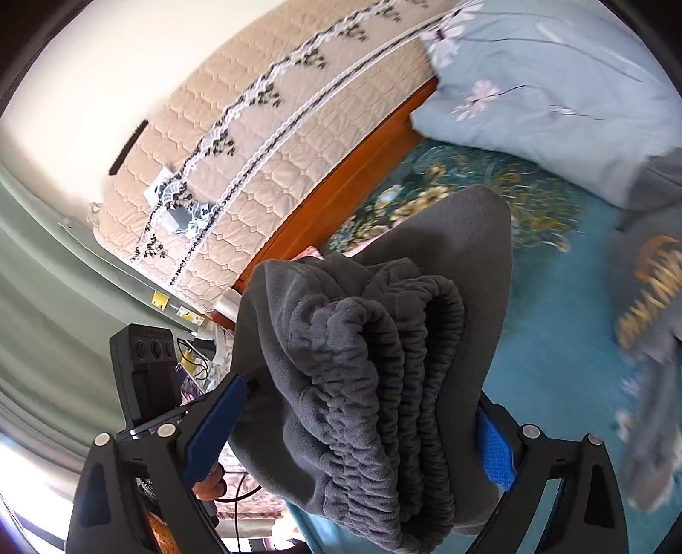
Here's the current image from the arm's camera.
Any bunched elastic waistband in view?
Answer:
yes
